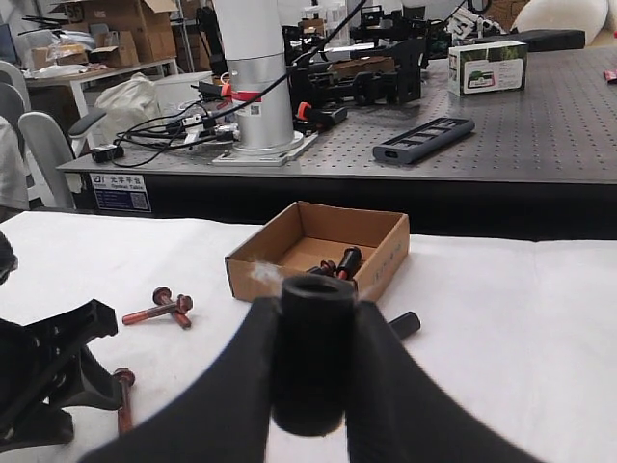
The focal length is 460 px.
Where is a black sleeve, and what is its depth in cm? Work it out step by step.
Pixel: (310, 370)
Edge pixels: (303, 436), (321, 275)
Apparent size = √((321 − 303)² + (436 − 275)²) = 162 px
Physical size ≈ 3.7 cm
Distance = focal length × physical size / apparent size = 460 × 3.7 / 162 = 10.5 cm
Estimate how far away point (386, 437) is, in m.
0.064
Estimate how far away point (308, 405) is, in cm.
10.4
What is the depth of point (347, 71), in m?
1.112
